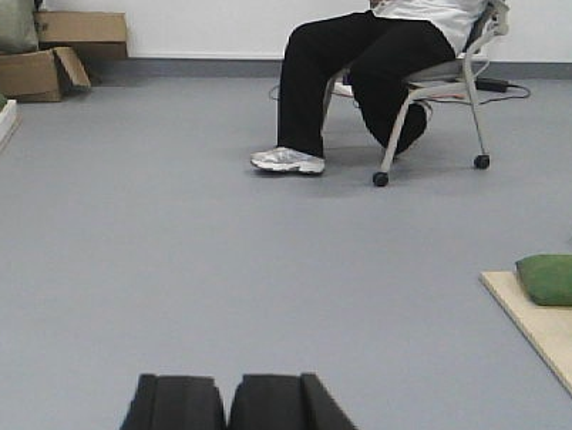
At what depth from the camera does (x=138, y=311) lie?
1783 millimetres

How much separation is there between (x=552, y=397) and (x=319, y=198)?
115.2cm

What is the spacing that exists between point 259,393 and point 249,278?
1.83m

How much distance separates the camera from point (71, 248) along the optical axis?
2.07m

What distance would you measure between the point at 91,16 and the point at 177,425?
149.71 inches

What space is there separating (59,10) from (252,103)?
1.21 m

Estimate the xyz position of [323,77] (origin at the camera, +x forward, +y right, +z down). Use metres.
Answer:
(2.714, 0.139, -0.520)

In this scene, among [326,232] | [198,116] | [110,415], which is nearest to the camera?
[110,415]

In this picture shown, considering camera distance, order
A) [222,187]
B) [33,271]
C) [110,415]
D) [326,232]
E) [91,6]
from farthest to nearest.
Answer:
1. [91,6]
2. [222,187]
3. [326,232]
4. [33,271]
5. [110,415]

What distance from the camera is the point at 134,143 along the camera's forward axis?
2.96m

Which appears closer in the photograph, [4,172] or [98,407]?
[98,407]

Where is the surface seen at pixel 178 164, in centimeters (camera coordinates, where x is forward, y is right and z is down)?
(276.8, -42.6, -20.0)

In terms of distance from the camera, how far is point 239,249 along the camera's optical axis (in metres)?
2.13

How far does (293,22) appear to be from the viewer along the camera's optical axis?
3.98 m

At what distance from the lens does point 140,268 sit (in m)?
1.99

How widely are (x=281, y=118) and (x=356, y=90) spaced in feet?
1.09

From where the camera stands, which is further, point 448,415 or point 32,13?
point 32,13

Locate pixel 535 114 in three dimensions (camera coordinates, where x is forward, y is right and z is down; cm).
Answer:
(368.6, 124.0, -49.9)

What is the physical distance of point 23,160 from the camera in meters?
2.72

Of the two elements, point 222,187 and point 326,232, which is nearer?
point 326,232

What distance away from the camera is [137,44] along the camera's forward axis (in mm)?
3937

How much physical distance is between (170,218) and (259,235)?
311mm

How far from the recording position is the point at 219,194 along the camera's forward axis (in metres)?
2.52
